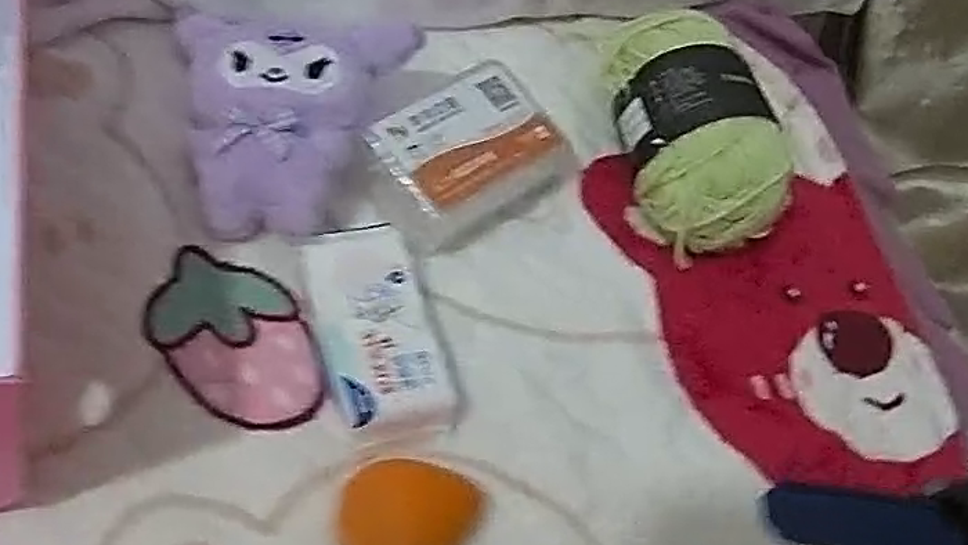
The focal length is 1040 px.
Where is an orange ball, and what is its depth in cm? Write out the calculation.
Location: (403, 511)
Opposite edges: (338, 516), (480, 516)
Size in the image = 480 − 338 = 142 px
True size ≈ 5.1 cm
Distance from the camera = focal length × true size / size in the image = 1040 × 5.1 / 142 = 37.4 cm
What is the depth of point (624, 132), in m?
0.46
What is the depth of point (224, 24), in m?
0.42
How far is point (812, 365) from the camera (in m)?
0.46
